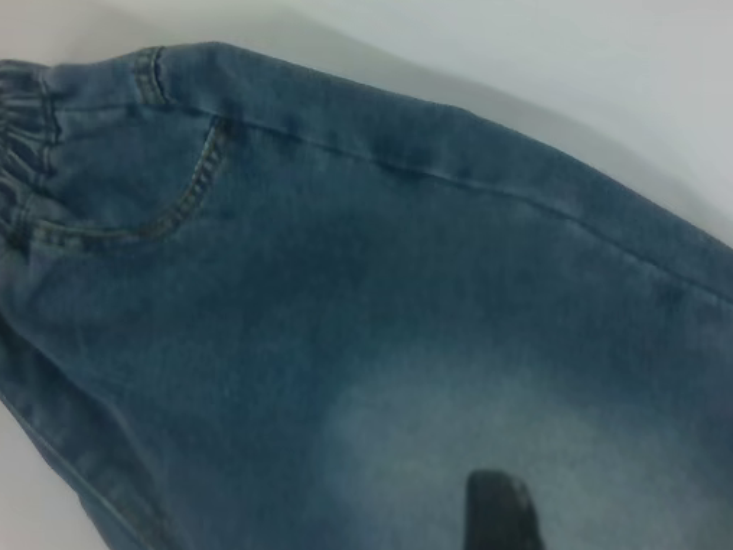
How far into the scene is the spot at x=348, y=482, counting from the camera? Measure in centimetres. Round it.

Around 34 cm.

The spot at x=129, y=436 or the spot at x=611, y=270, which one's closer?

The spot at x=611, y=270.

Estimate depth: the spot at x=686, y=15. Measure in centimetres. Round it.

Around 36 cm.

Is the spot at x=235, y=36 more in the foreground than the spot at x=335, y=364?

No.

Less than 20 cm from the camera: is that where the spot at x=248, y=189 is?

No.

